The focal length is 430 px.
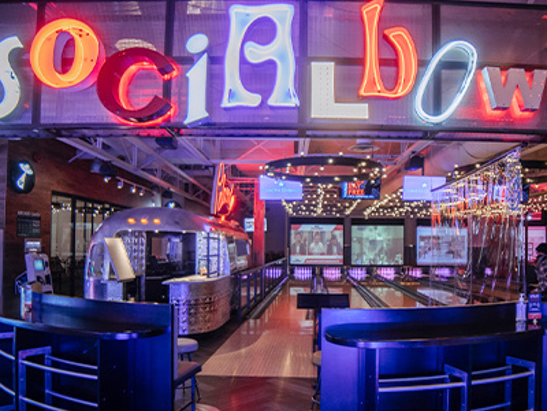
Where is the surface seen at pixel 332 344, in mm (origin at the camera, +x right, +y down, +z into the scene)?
(476, 1084, 3246)

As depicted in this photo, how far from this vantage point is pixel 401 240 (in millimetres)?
21513

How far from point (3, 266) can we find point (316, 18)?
902 cm

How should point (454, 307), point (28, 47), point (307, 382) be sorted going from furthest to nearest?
point (307, 382) > point (28, 47) > point (454, 307)

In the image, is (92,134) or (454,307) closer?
(454,307)

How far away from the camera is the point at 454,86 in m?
3.82

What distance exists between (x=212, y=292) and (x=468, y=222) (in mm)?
4879

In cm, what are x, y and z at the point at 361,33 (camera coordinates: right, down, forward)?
(83, -156, 396)

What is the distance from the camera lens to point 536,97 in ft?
11.9

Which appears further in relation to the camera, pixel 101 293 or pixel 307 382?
pixel 101 293

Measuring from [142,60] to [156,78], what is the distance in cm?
45

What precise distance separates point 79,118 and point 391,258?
19421 mm

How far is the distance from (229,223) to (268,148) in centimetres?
285

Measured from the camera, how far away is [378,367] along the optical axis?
115 inches

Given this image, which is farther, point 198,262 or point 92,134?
point 198,262

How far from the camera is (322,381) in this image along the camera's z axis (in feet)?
10.6

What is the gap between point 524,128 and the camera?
12.1ft

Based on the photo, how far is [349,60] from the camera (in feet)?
12.6

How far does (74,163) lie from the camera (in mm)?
13288

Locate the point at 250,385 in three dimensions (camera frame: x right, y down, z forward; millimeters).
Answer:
(-246, 2184, 5130)

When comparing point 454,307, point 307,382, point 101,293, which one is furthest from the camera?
point 101,293

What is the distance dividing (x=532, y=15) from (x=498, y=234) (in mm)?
3600

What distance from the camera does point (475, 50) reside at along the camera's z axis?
11.9ft
